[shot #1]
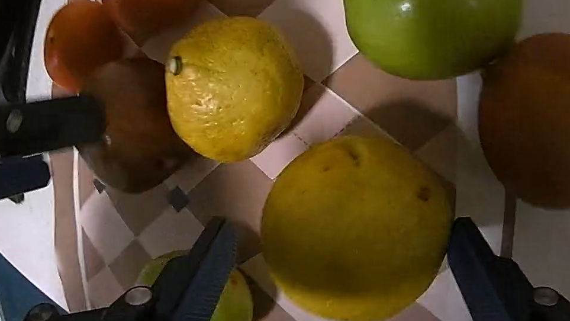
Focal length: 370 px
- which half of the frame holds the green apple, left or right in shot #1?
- right
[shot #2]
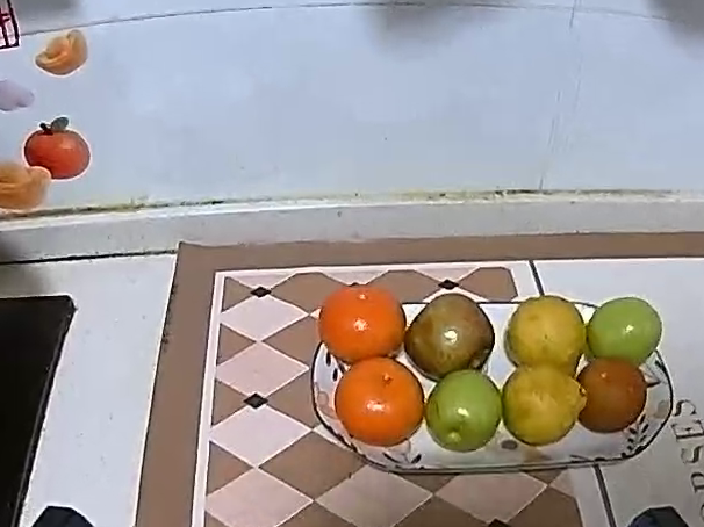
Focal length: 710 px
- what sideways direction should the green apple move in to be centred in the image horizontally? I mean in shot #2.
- left
